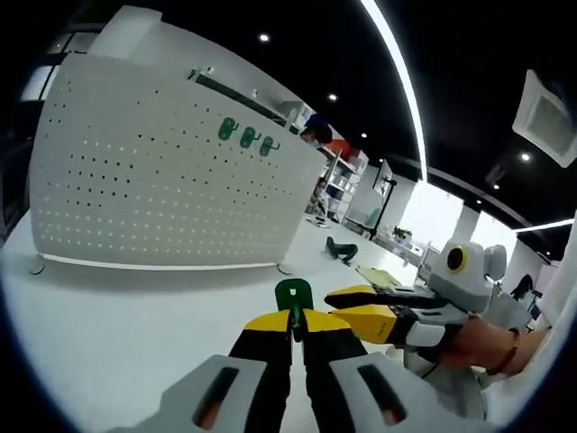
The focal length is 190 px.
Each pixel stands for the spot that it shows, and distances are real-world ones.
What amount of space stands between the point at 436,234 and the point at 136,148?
5.791 m

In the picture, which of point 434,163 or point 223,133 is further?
point 434,163

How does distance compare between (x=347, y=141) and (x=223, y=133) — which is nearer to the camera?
(x=223, y=133)

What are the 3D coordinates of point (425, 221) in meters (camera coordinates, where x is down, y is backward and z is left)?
(0.015, -4.383, -3.703)

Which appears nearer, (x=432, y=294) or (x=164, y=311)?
(x=432, y=294)

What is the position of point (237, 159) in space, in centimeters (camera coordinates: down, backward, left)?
(-12.5, -36.3, 11.3)

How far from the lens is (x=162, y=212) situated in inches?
11.71

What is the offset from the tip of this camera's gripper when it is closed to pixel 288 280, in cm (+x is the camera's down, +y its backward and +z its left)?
(-1.0, -0.1, 0.0)

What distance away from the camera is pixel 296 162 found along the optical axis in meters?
0.477

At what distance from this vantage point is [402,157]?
4377 millimetres

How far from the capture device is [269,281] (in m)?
0.491

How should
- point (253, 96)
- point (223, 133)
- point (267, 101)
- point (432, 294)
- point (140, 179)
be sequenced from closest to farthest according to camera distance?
point (432, 294) → point (140, 179) → point (223, 133) → point (253, 96) → point (267, 101)

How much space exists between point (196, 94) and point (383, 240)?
3.211 m

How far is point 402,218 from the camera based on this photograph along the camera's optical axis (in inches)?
188.16

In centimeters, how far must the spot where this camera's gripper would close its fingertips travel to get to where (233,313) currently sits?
26.5

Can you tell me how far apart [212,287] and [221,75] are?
290.9 centimetres

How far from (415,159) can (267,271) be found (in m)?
5.248

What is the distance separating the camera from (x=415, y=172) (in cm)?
475.3

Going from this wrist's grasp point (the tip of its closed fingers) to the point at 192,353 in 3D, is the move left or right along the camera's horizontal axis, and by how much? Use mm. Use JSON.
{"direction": "left", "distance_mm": 144}

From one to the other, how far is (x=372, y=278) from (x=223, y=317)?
2.347 ft

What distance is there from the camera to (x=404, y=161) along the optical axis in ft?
14.356

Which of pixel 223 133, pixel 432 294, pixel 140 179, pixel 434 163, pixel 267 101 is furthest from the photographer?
pixel 434 163

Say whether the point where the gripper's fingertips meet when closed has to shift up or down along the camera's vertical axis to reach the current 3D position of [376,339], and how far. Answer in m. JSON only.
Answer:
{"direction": "down", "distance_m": 0.038}

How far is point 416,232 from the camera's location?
4.469 metres

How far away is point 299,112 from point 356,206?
10.665 ft

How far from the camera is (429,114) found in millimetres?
2168

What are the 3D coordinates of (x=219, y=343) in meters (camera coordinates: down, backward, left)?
(0.196, -0.244, 0.118)
